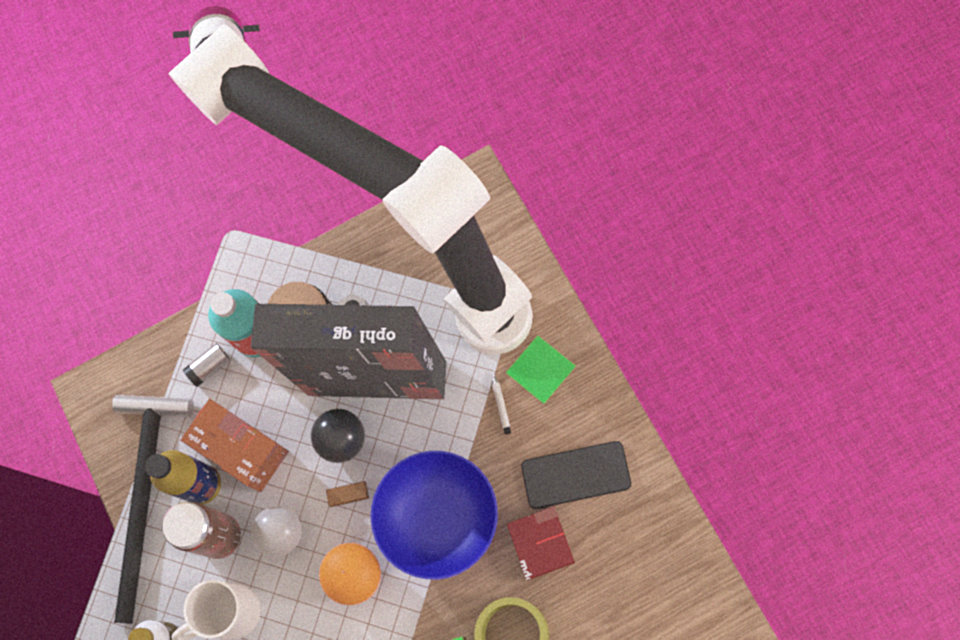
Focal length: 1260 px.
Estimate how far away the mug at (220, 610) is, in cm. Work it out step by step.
Physical span ~ 9.9 cm
Endpoints: (184, 610), (259, 610)
Span in pixels = 259 - 184 = 75 px
Distance from the camera = focal length * physical span / span in pixels = 1260 * 9.9 / 75 = 166.3 cm
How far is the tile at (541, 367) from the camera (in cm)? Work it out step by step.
Physical span ~ 6.8 cm
Endpoints: (525, 388), (556, 350)
Span in pixels = sqrt((556 - 525)**2 + (388 - 350)**2) = 49 px
Distance from the camera = focal length * physical span / span in pixels = 1260 * 6.8 / 49 = 174.9 cm
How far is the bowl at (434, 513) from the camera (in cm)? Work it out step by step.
Physical span ~ 17.0 cm
Endpoints: (388, 560), (479, 469)
Span in pixels = sqrt((479 - 388)**2 + (560 - 469)**2) = 129 px
Distance from the camera = focal length * physical span / span in pixels = 1260 * 17.0 / 129 = 166.0 cm
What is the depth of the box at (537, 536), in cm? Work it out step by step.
Physical span ~ 7.7 cm
Endpoints: (530, 515), (550, 571)
Span in pixels = sqrt((550 - 530)**2 + (571 - 515)**2) = 59 px
Distance from the camera = focal length * physical span / span in pixels = 1260 * 7.7 / 59 = 164.4 cm
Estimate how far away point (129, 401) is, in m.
1.786
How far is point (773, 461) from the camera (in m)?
2.538
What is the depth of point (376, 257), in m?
1.831
